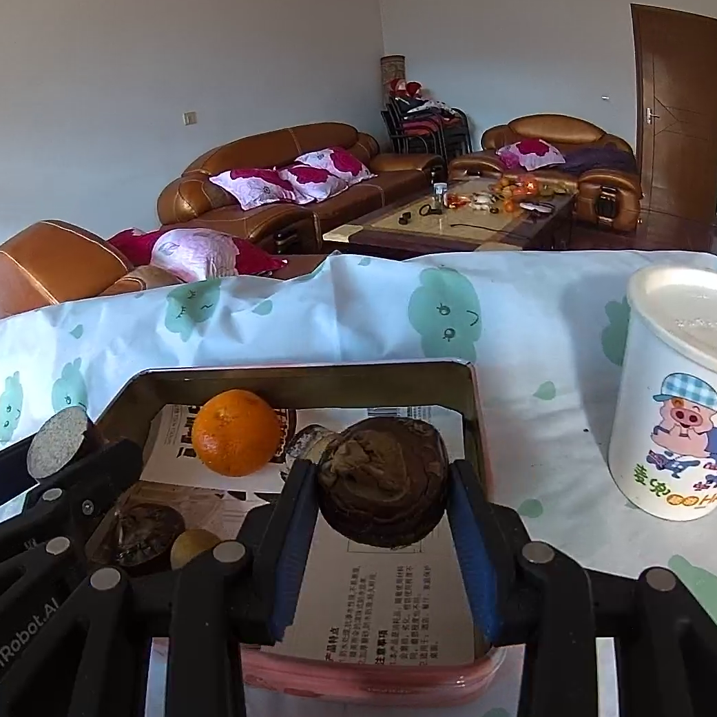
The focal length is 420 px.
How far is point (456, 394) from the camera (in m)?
0.221
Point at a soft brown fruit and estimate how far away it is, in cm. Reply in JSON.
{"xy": [384, 487], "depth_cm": 10.6}
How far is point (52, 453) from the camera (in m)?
0.117
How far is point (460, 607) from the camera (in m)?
0.144
